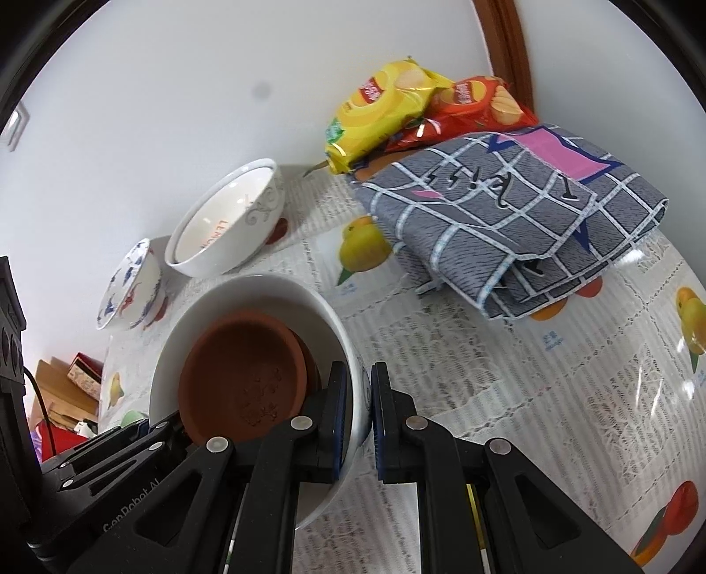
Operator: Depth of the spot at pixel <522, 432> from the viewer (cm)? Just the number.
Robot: 13.3
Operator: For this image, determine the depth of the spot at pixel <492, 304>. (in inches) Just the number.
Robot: 6.0
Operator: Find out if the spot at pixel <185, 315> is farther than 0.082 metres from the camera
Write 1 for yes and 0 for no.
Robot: 1
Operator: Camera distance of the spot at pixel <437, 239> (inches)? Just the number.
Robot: 6.2
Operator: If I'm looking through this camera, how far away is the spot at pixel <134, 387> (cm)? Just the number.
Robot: 29.7
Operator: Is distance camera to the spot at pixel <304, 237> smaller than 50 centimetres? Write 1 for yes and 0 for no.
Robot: 1
